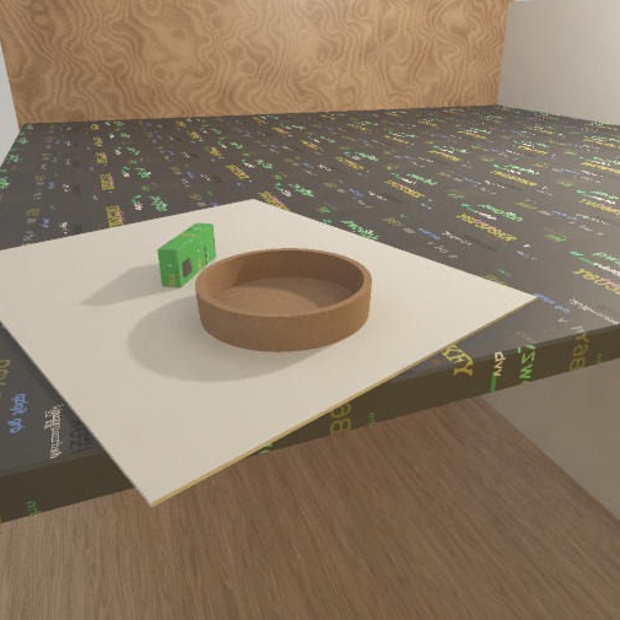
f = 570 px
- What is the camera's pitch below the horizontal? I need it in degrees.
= 26
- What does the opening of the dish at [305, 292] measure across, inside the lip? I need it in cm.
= 10.3
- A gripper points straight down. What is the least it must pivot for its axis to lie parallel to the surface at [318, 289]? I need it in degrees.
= 90
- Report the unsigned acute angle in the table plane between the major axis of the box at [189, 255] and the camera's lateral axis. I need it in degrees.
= 76
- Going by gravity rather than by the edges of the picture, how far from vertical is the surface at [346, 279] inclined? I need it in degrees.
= 4
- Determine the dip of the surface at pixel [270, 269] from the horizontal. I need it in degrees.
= 87
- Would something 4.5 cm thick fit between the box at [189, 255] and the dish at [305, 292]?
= no
